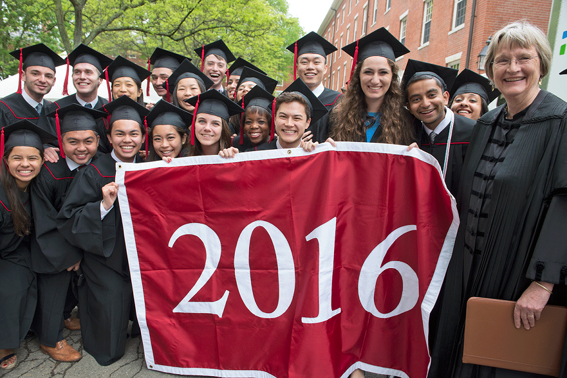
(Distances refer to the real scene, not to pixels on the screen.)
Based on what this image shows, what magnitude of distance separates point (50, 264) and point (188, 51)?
16.3 meters

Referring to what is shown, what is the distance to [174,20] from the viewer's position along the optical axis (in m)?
13.8

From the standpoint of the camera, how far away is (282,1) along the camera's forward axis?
33781 millimetres

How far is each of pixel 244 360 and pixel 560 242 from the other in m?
2.15

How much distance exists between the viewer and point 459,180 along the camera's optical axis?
242 centimetres

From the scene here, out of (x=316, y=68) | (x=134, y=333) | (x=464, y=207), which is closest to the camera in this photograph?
(x=464, y=207)

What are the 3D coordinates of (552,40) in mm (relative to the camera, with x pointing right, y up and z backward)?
(5104, 2827, -6535)

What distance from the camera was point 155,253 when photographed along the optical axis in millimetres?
2676

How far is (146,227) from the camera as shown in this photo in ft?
8.77

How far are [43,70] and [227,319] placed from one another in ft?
12.7

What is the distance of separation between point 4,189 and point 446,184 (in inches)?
132

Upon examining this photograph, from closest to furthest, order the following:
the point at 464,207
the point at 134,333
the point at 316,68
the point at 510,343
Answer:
1. the point at 510,343
2. the point at 464,207
3. the point at 134,333
4. the point at 316,68

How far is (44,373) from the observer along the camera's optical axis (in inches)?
107

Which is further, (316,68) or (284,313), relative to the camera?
(316,68)

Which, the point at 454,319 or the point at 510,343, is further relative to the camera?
the point at 454,319

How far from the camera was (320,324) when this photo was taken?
236 cm

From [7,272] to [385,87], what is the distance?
3422 millimetres

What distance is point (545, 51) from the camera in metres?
1.92

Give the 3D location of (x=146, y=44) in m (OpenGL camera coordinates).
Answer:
(-7.30, 7.69, -18.34)

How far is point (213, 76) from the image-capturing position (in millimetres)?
5695

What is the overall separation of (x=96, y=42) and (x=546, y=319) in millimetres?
22949

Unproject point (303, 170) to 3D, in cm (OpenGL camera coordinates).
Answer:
(14, 13, -243)

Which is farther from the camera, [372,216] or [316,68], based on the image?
[316,68]
